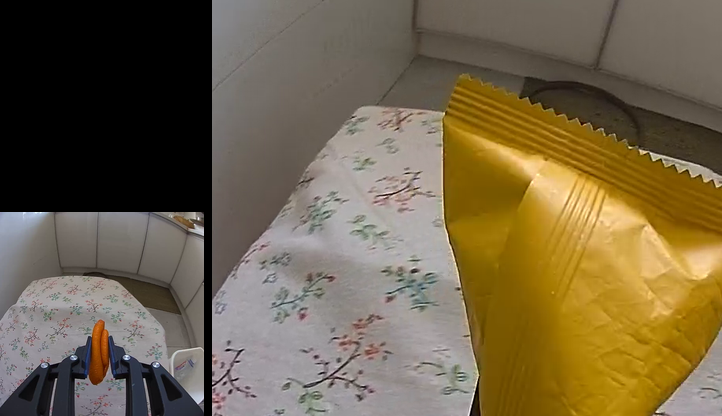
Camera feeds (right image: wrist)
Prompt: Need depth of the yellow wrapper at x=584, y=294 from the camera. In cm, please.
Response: around 7.5 cm

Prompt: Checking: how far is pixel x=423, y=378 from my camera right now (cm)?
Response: around 29.2 cm

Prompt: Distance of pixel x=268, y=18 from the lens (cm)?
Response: around 51.3 cm

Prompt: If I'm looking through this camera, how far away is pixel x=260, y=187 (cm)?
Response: around 60.4 cm

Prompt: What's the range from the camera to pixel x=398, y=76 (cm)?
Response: around 101.2 cm

